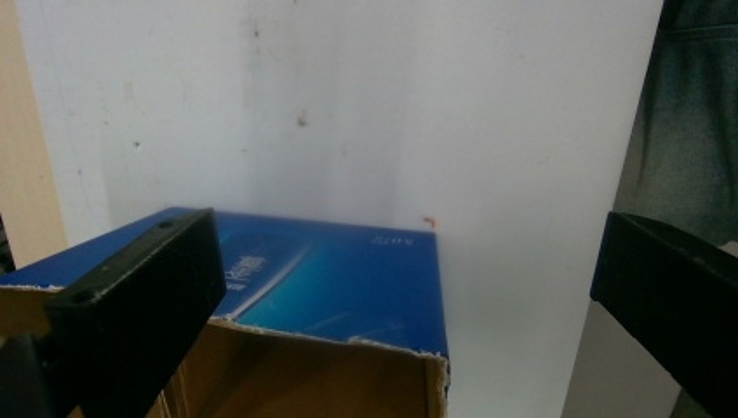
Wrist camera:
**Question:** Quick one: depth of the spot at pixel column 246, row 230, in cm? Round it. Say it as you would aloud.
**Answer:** thirty centimetres

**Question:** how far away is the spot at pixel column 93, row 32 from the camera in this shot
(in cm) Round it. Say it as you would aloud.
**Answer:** thirty-one centimetres

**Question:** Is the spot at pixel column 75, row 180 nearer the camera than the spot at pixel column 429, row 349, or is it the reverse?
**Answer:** the spot at pixel column 429, row 349

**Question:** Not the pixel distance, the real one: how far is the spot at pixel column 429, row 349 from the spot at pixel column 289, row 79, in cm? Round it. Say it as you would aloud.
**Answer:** twenty-three centimetres

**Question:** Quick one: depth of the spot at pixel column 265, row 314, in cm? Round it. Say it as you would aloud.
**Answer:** nineteen centimetres

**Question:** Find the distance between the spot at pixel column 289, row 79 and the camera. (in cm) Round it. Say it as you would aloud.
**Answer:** thirty centimetres

